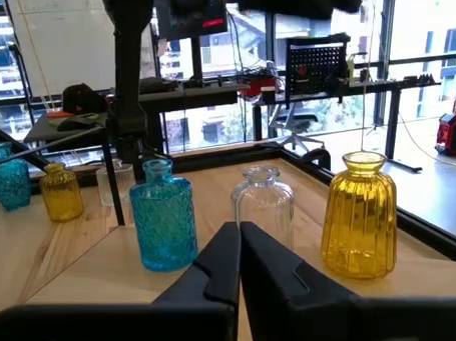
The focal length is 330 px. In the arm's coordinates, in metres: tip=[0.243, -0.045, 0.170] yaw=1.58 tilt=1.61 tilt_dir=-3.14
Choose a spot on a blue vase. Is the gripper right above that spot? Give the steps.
Blue vase: at (160, 197)
Spot straight below the gripper: below the image
Offset right in the image ≈ -0.061 m
Offset up in the image ≈ 0.200 m
Image right, in the arm's axes = (cos(yaw), sin(yaw)) = (cos(1.58), sin(1.58)) = (-0.009, 1.000)
Image up, in the arm's axes = (-sin(yaw), cos(yaw)) = (-1.000, -0.009)
Move = offset right * image right + offset up * image up = -0.061 * (-0.009, 1.000) + 0.200 * (-1.000, -0.009) = (-0.199, -0.063) m
Goal = tip + move = (0.243, -0.045) + (-0.199, -0.063) = (0.044, -0.108) m
Length of the move = sqrt((-0.199)^2 + (-0.063)^2) = 0.209 m
Lined up (within 0.02 m)? 0.209 >= 0.02, so no
